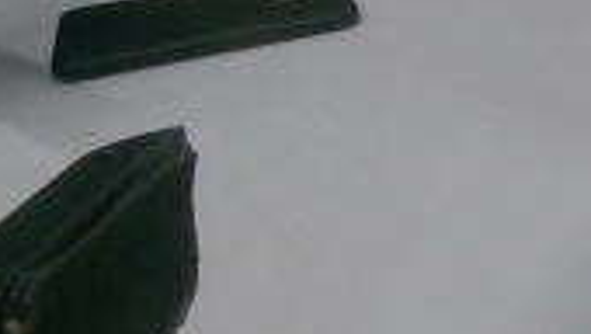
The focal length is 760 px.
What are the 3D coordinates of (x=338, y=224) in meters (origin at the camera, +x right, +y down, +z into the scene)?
(0.018, 0.022, 0.293)

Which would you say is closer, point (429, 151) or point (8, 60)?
point (429, 151)

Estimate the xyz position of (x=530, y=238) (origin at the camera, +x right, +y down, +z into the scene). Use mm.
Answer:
(86, 26, 269)

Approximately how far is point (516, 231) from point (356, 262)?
60mm

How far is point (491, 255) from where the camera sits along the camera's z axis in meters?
0.265

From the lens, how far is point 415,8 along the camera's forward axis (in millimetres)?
432

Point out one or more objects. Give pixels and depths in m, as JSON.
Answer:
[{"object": "black case", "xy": [206, 22], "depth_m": 0.431}]

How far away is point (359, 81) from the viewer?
37.7 cm

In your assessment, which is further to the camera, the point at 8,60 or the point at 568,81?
the point at 8,60

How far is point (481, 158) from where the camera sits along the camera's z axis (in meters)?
0.311

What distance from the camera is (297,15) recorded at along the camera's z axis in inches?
16.65

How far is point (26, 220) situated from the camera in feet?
0.253

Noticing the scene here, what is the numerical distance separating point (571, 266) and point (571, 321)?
25 millimetres

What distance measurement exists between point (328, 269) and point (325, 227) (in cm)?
2.2

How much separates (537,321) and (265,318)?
90mm

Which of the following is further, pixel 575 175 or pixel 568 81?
pixel 568 81

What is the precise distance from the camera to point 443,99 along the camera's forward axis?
35.1 centimetres

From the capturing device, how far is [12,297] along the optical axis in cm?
6.7
